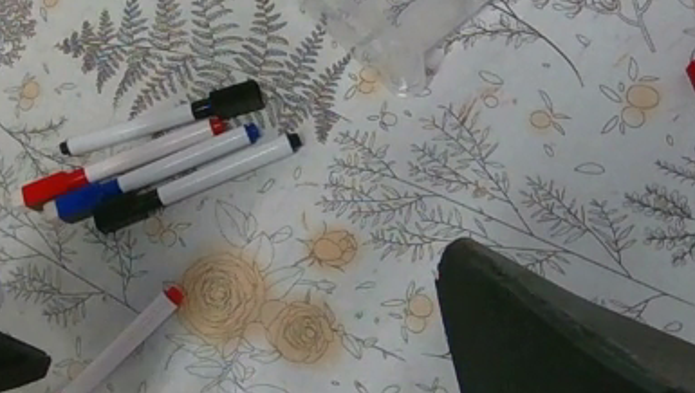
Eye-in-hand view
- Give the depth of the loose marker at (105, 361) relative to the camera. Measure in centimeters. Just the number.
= 34.7
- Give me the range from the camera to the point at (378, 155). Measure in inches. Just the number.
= 14.3
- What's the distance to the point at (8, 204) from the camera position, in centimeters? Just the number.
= 38.0
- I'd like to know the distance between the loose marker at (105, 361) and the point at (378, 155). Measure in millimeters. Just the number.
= 156
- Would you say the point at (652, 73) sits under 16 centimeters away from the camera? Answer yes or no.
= no
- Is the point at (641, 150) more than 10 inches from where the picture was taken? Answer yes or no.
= yes
